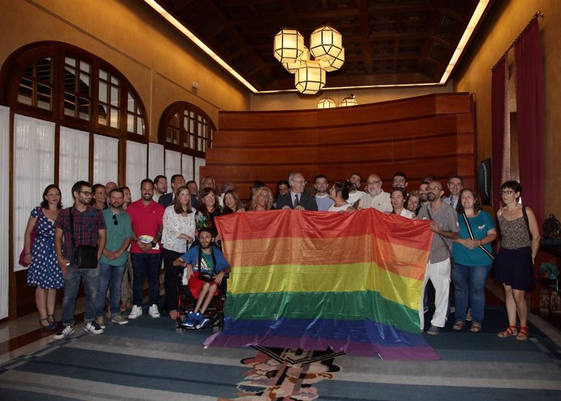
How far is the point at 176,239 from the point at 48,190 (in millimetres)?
1421

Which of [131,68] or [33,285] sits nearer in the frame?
[33,285]

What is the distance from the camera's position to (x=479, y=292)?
4.45 m

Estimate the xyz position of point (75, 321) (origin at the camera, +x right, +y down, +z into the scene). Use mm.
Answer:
(-2261, 1334, 4898)

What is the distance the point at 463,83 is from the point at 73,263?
1005 cm

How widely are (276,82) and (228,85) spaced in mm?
2058

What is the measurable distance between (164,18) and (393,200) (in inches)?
252

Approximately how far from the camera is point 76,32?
633 cm

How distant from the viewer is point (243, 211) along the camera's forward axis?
14.6ft

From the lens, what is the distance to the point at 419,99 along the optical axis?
306 inches

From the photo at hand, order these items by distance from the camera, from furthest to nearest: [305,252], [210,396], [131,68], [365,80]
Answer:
[365,80] → [131,68] → [305,252] → [210,396]

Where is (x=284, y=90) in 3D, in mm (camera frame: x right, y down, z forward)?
(116, -3469, 14055)

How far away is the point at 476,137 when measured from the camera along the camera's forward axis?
943 cm

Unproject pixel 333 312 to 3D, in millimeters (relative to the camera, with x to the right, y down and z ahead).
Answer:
(493, 1038, 4113)

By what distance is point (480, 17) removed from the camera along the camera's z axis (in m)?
8.15

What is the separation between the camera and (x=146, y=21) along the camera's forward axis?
325 inches

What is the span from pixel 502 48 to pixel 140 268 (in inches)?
263

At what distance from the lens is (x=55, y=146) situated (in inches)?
230

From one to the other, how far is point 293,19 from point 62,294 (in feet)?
22.9

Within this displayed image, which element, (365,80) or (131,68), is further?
(365,80)

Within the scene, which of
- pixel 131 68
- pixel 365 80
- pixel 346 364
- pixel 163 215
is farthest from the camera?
pixel 365 80

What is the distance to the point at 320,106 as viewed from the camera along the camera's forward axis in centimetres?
1196

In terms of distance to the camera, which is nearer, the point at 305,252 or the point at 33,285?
the point at 305,252
